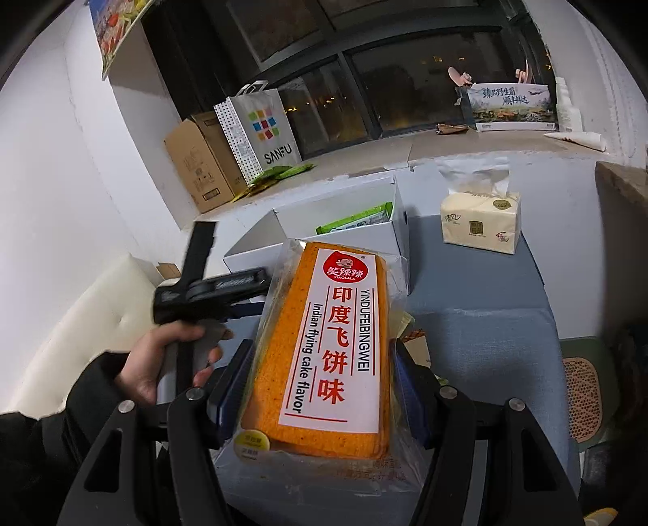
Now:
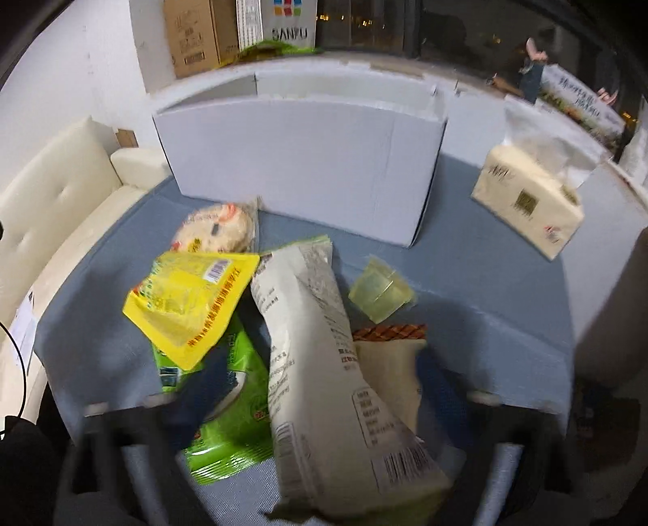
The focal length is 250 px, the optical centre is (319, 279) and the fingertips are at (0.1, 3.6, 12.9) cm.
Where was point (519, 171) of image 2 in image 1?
[462, 210]
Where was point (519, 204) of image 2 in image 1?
[473, 231]
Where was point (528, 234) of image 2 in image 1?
[489, 246]
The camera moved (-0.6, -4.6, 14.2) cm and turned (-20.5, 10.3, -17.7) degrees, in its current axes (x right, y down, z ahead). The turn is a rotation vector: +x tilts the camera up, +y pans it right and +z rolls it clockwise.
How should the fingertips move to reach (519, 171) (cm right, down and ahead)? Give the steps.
Same point in image 1: (462, 210)
Lens distortion: too large to triangulate
Estimated depth: about 18.1 cm
Right of the camera: about 21.1 cm
Down from the camera: about -11.4 cm
Offset = (right, down, depth) - fingertips = (21.1, -11.4, 18.1) - (0.1, 3.6, 12.9) = (21.0, -15.0, 5.2) cm
Is that point where the fingertips would close? no
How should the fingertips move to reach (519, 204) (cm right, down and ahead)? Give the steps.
Same point in image 1: (473, 231)
Lens distortion: too large to triangulate
Estimated depth: about 20.0 cm
Right of the camera: about 22.2 cm
Down from the camera: about -8.4 cm
Offset = (right, down, depth) - fingertips = (22.2, -8.4, 20.0) - (0.1, 3.6, 12.9) = (22.1, -12.0, 7.1) cm
Is that point where the fingertips would close? no
